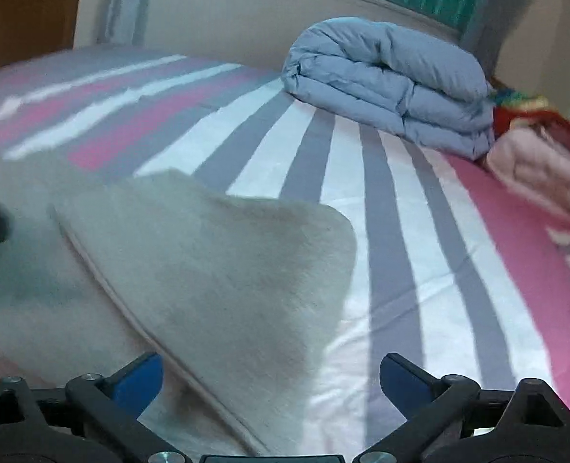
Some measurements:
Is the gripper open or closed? Open
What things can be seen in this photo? Gray-green pillows, striped bedding, a folded comforter, gripper fingers
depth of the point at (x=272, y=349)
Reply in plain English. The estimated depth of the point at (x=272, y=349) from the camera is 8.4 inches.
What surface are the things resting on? They are on a bed covered with striped bedding.
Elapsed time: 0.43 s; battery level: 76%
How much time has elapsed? 0.43 s
